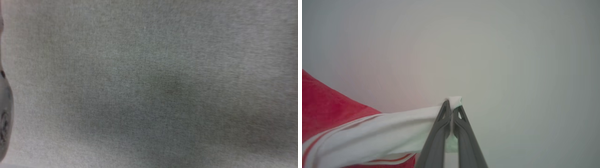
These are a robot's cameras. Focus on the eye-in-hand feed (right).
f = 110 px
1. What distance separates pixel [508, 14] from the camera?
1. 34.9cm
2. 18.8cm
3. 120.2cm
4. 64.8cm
2
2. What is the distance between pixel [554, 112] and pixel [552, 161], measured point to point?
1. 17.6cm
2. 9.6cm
2
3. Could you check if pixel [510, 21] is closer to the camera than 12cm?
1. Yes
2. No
2
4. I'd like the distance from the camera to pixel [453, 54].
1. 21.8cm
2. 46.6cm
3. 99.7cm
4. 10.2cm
1
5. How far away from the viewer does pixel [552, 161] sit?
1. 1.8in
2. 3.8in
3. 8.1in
3
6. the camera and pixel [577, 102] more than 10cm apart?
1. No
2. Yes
2
